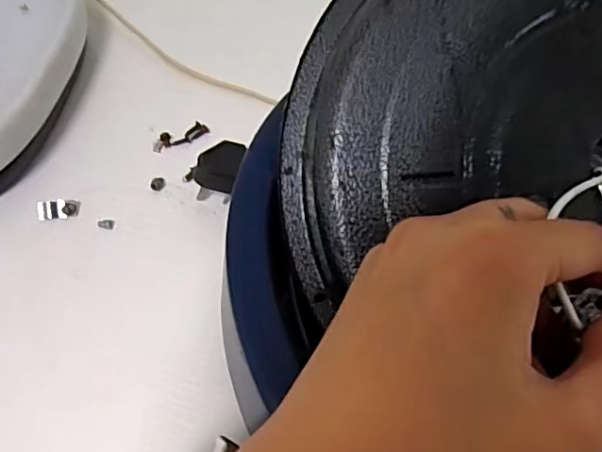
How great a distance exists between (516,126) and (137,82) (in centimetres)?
26.2

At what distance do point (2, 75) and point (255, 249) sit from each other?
0.21m

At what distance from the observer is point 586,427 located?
141 mm

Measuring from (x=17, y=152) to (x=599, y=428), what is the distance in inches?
12.03

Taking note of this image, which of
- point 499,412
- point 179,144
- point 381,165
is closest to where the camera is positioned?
point 499,412

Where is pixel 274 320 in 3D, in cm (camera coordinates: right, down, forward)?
(-1.1, 3.6, 20.7)

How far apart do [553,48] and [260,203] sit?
0.13m

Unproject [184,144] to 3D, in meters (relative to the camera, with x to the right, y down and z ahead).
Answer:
(-0.079, -0.055, 0.358)

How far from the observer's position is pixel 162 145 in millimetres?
353

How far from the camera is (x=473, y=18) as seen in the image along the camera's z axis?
0.22 metres

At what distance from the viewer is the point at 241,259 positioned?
21.8cm

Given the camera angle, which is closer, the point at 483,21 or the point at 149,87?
the point at 483,21

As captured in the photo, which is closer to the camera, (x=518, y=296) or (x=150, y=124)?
(x=518, y=296)

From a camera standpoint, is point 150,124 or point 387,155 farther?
point 150,124

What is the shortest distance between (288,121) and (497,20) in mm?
91

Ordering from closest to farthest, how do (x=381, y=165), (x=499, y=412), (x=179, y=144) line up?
(x=499, y=412)
(x=381, y=165)
(x=179, y=144)

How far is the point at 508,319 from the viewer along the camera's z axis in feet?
0.45

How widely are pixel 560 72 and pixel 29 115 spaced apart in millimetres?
276

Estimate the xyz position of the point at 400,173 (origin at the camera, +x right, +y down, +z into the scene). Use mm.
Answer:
(38, -21, 219)

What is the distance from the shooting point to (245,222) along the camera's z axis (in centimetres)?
22.7

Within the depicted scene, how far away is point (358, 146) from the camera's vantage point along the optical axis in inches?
8.61

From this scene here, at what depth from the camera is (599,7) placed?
23.0 centimetres

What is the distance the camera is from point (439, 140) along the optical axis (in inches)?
8.71
